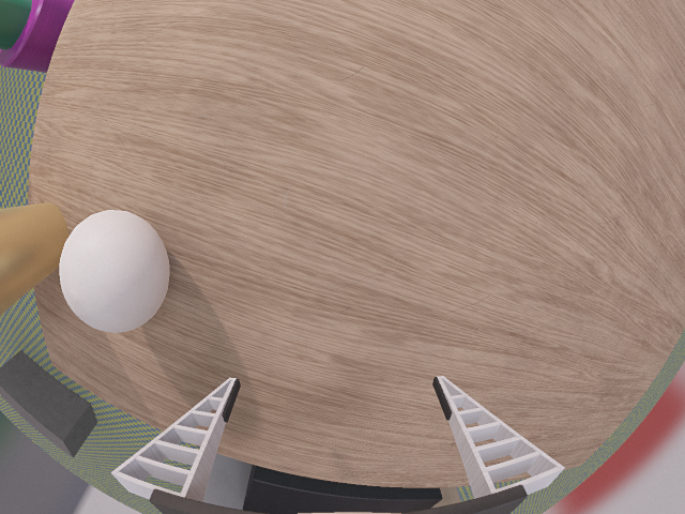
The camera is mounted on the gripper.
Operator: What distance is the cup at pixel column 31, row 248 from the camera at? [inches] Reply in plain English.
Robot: Approximately 4.6in.
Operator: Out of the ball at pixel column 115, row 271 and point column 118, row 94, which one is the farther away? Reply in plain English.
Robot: It would be point column 118, row 94.
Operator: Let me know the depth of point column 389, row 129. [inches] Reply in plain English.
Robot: Point column 389, row 129 sits about 5.8in away.
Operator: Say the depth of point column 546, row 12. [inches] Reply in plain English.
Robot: 4.5in or so.
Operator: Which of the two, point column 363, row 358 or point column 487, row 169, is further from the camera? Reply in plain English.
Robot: It's point column 363, row 358.
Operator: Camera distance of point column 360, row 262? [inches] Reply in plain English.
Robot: It's 6.8in away.
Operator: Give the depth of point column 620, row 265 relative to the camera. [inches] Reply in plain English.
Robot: Depth: 7.1in.
